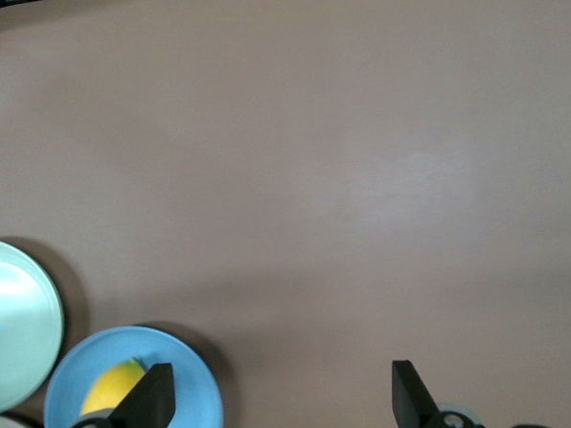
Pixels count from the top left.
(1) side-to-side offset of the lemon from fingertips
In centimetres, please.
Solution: 18.9 centimeters left
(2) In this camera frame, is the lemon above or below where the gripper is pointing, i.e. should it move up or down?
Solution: Down
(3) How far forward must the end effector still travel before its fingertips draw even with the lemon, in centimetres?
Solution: 20.4 centimeters
